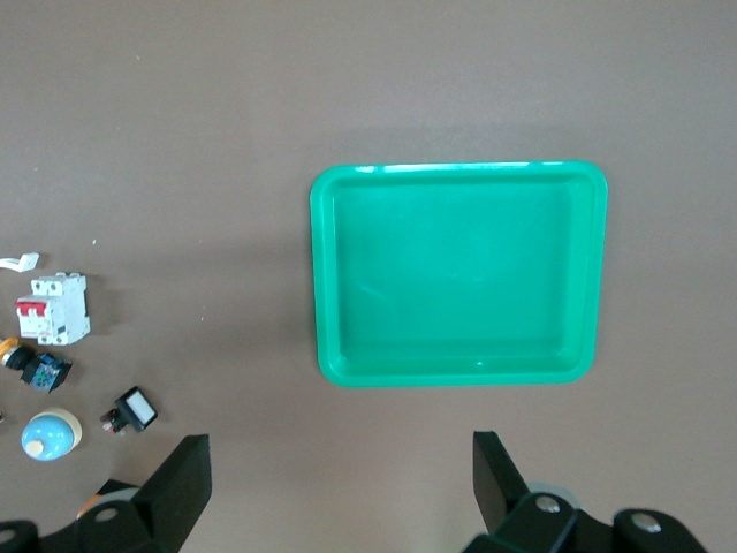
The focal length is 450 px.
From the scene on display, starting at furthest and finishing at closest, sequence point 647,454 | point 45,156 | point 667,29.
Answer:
point 647,454 → point 45,156 → point 667,29

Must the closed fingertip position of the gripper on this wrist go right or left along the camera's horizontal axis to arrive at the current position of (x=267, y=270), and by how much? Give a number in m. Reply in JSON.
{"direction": "left", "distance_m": 0.115}

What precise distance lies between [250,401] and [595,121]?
0.536m

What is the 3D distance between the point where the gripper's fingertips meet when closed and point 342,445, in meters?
0.455

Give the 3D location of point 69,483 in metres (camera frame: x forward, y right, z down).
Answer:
(0.610, -0.417, 0.283)

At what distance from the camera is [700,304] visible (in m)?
0.539

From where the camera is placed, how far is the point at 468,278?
537mm

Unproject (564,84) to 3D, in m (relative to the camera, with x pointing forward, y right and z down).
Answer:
(0.490, 0.214, -0.214)

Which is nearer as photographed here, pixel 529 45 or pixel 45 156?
pixel 529 45

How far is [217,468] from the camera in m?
0.600

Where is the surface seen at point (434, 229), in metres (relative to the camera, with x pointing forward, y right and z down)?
(0.526, 0.075, -0.057)

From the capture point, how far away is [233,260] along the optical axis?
21.24 inches

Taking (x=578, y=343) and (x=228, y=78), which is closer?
(x=228, y=78)

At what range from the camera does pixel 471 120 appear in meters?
0.499

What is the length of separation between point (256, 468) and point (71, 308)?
1.009 feet

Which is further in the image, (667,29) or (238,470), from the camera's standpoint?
(238,470)

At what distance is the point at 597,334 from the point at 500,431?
0.174 m

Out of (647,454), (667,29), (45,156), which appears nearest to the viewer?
(667,29)

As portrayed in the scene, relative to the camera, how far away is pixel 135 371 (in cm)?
57.3

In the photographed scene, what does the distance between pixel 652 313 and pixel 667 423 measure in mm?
153

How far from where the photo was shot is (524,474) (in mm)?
592

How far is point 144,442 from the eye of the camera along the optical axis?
595mm

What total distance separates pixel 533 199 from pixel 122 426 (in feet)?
1.934

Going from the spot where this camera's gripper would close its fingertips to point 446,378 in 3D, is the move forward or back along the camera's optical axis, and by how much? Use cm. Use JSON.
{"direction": "forward", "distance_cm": 37.7}

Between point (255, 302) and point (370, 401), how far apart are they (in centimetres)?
19.3

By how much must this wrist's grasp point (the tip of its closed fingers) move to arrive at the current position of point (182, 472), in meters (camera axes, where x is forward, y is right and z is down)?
(-0.037, -0.043, -0.004)

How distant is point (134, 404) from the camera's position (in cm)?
56.1
